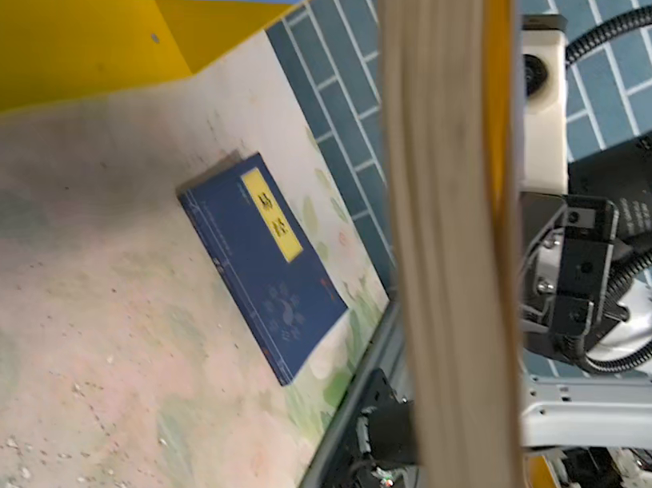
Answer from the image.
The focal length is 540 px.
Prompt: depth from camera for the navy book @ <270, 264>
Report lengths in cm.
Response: 51.8

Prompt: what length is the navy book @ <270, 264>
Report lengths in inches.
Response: 7.2

